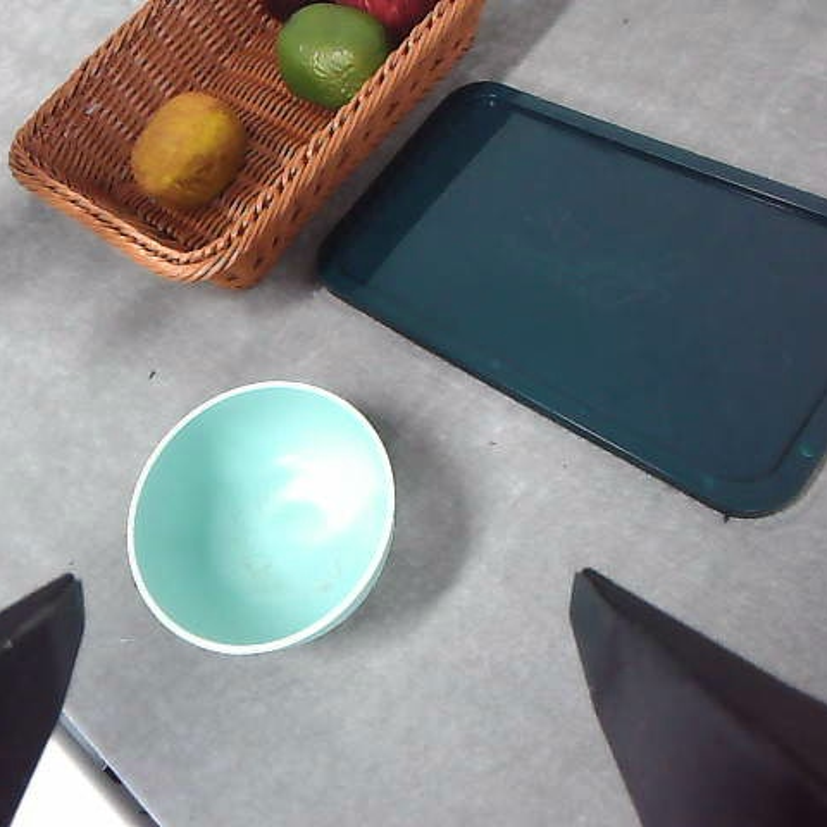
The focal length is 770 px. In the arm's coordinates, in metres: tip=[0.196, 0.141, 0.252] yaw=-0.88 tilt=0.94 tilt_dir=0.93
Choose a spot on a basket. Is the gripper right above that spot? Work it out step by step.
Basket: pixel (228, 259)
Where the gripper would land: (495, 764)
Error right in the image: about -0.101 m
Error up in the image: about 0.226 m
Image right, in the arm's axes = (cos(yaw), sin(yaw)) = (cos(-0.88), sin(-0.88)) = (0.637, -0.771)
Image up, in the arm's axes = (-sin(yaw), cos(yaw)) = (0.771, 0.637)
Move = error right * image right + error up * image up = -0.101 * (0.637, -0.771) + 0.226 * (0.771, 0.637) = (0.110, 0.222) m
New position = tip + move = (0.196, 0.141) + (0.110, 0.222) = (0.306, 0.363) m
Distance to move = sqrt(0.110^2 + 0.222^2) = 0.248 m
Lined up (within 0.02 m)? 0.248 >= 0.02, so no
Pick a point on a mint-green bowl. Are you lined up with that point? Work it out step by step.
Mint-green bowl: pixel (262, 512)
Where the gripper would land: (495, 764)
Error right in the image: about -0.102 m
Error up in the image: about 0.115 m
Image right, in the arm's axes = (cos(yaw), sin(yaw)) = (cos(-0.88), sin(-0.88)) = (0.637, -0.771)
Image up, in the arm's axes = (-sin(yaw), cos(yaw)) = (0.771, 0.637)
Move = error right * image right + error up * image up = -0.102 * (0.637, -0.771) + 0.115 * (0.771, 0.637) = (0.024, 0.152) m
New position = tip + move = (0.196, 0.141) + (0.024, 0.152) = (0.220, 0.293) m
Distance to move = sqrt(0.024^2 + 0.152^2) = 0.154 m
Lined up (within 0.02 m)? 0.154 >= 0.02, so no
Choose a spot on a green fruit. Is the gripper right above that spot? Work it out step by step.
Green fruit: pixel (331, 52)
Where the gripper would land: (495, 764)
Error right in the image: about -0.046 m
Error up in the image: about 0.360 m
Image right, in the arm's axes = (cos(yaw), sin(yaw)) = (cos(-0.88), sin(-0.88)) = (0.637, -0.771)
Image up, in the arm's axes = (-sin(yaw), cos(yaw)) = (0.771, 0.637)
Move = error right * image right + error up * image up = -0.046 * (0.637, -0.771) + 0.360 * (0.771, 0.637) = (0.248, 0.265) m
New position = tip + move = (0.196, 0.141) + (0.248, 0.265) = (0.444, 0.406) m
Distance to move = sqrt(0.248^2 + 0.265^2) = 0.363 m
Lined up (within 0.02 m)? 0.363 >= 0.02, so no
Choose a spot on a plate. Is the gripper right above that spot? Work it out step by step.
Plate: pixel (607, 276)
Where the gripper would land: (495, 764)
Error right in the image: about 0.079 m
Error up in the image: about 0.221 m
Image right, in the arm's axes = (cos(yaw), sin(yaw)) = (cos(-0.88), sin(-0.88)) = (0.637, -0.771)
Image up, in the arm's axes = (-sin(yaw), cos(yaw)) = (0.771, 0.637)
Move = error right * image right + error up * image up = 0.079 * (0.637, -0.771) + 0.221 * (0.771, 0.637) = (0.221, 0.080) m
New position = tip + move = (0.196, 0.141) + (0.221, 0.080) = (0.417, 0.221) m
Distance to move = sqrt(0.221^2 + 0.080^2) = 0.235 m
Lined up (within 0.02 m)? 0.235 >= 0.02, so no
